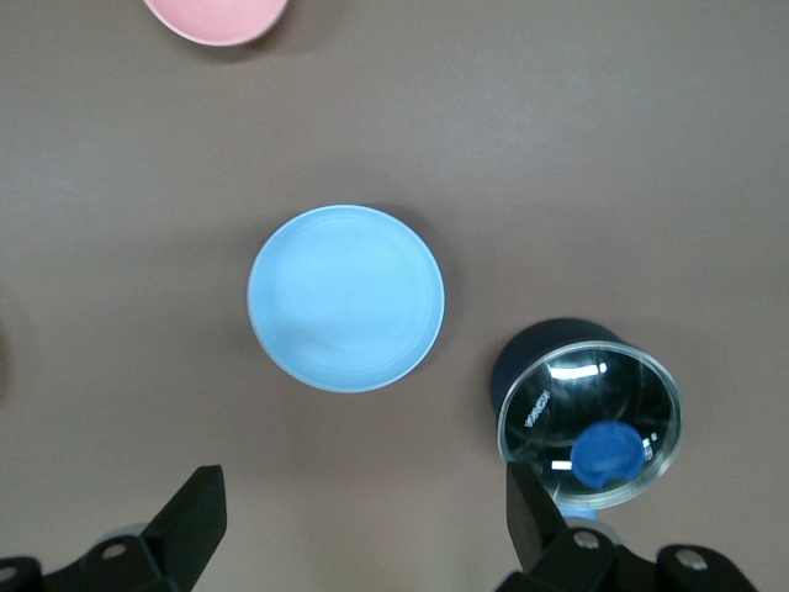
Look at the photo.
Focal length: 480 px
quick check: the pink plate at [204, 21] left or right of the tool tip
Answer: Left
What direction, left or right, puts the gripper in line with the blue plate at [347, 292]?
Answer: Left
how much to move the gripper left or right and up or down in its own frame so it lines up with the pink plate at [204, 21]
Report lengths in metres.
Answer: Left 0.164 metres, up 0.281 metres
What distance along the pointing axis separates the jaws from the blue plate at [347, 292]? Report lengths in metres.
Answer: 0.350 metres
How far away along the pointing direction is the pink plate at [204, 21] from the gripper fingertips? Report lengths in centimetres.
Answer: 30.7 centimetres
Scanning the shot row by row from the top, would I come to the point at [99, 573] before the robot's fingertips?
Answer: No
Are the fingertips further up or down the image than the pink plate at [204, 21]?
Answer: Down
